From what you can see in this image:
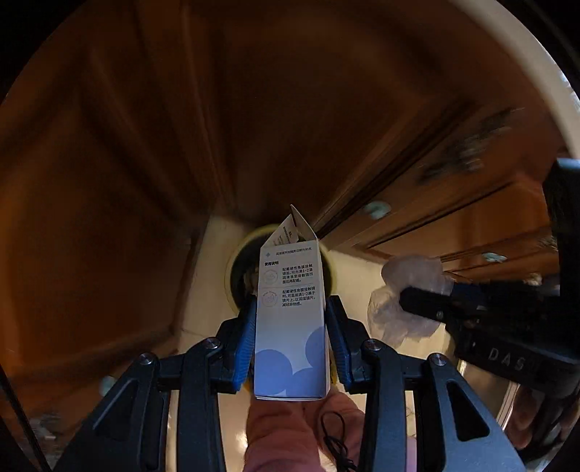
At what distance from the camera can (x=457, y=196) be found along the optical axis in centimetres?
24.1

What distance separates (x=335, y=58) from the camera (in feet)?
0.411

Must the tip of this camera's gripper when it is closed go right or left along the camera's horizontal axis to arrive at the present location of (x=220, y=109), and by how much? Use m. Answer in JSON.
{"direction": "left", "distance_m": 0.078}

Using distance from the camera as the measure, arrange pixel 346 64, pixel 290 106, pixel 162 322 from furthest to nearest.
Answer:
pixel 162 322, pixel 290 106, pixel 346 64

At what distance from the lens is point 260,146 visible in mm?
272

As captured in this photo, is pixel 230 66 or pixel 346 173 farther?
pixel 346 173

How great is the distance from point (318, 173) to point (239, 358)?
0.275 m

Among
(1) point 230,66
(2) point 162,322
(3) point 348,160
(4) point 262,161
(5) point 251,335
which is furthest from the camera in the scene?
(2) point 162,322

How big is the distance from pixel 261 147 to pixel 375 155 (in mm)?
146

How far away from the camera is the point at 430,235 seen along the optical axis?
0.404 m

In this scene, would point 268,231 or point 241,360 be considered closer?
point 241,360

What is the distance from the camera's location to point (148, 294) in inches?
13.22

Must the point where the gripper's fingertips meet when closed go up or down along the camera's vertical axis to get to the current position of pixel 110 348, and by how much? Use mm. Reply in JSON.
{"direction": "down", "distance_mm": 102}

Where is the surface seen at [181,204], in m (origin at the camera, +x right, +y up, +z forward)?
(-0.214, 0.083, 0.407)

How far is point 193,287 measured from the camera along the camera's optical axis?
25.05 inches

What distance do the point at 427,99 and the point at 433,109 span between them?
0.011 metres

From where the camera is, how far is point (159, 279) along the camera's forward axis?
377mm

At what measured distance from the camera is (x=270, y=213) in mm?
511

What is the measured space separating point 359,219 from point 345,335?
1.095ft

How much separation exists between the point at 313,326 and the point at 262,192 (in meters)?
0.346

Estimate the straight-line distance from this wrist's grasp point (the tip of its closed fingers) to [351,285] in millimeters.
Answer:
620

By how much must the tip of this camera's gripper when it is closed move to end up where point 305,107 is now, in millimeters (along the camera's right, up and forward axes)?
(16, 171, 59)

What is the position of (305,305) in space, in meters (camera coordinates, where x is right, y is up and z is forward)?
(0.008, -0.030, 0.109)

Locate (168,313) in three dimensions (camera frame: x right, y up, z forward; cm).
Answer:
(-28.6, -15.9, 46.1)

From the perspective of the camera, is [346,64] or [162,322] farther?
[162,322]

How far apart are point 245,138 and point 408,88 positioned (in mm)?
204

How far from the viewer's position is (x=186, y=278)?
577mm
